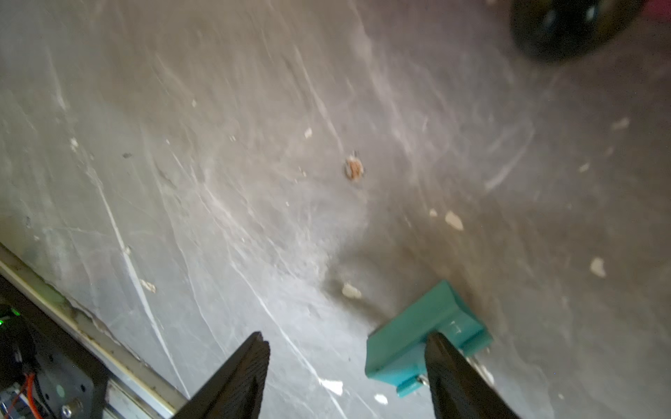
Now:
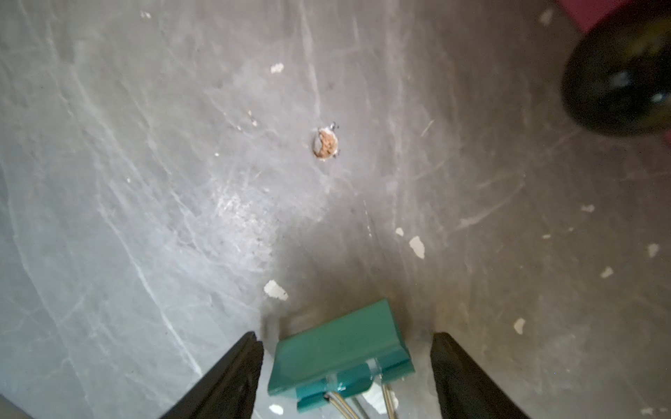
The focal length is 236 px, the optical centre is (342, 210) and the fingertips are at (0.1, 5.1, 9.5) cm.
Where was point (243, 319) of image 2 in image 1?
[333, 321]
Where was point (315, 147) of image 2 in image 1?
[347, 173]
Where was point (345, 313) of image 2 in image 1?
[415, 298]
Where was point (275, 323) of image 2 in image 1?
[359, 319]
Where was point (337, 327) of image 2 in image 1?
[407, 310]
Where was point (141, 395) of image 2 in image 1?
[281, 398]
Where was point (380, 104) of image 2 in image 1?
[383, 124]
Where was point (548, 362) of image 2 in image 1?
[658, 300]
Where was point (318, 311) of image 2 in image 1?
[390, 301]
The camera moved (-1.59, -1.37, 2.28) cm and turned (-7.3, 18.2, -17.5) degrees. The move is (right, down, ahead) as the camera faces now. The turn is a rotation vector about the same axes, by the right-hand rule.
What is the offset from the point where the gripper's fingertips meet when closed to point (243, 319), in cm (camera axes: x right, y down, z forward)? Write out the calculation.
Match in image 1: (333, 321)
Lens distortion: small
Corrected for the turn = (333, 321) rotated by (7.3, -18.2, 17.5) degrees = (227, 275)
Shift in y = 275 - 319 = -44 px
Pixels from centre = 275 - 210 = 65 px
Depth = (focal length * move down - pixels from centre * move ahead) / shift = (236 * (-1.37) - 65 * 2.28) / (-44) = (-323.32 - 148.2) / (-44) = -471.52 / (-44) = 10.7 cm
Right of the camera: about -4.5 cm
Down from the camera: about 4.6 cm
Offset = (right, down, depth) - fingertips = (-4.5, 4.6, 10.7) - (0.1, 5.1, 9.5) = (-4.6, -0.5, 1.2) cm
If I closed now, would that point be between the fingertips? maybe
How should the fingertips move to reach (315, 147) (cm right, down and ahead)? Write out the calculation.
Match in image 1: (347, 173)
Lens distortion: small
Corrected for the turn = (347, 173) rotated by (7.3, -18.2, 17.5) degrees = (287, 131)
Shift in x = 287 - 315 = -28 px
Pixels from centre = 287 - 342 = -55 px
Depth = (focal length * move right - pixels from centre * move ahead) / shift = (236 * (-1.59) - (-55) * 2.28) / (-28) = (-375.24 - (-125.4)) / (-28) = -249.84 / (-28) = 8.9 cm
Right of the camera: about -1.0 cm
Down from the camera: about -2.2 cm
Offset = (right, down, depth) - fingertips = (-1.0, -2.2, 8.9) - (0.1, 5.1, 9.5) = (-1.1, -7.3, -0.6) cm
If I closed now, would that point be between the fingertips? no
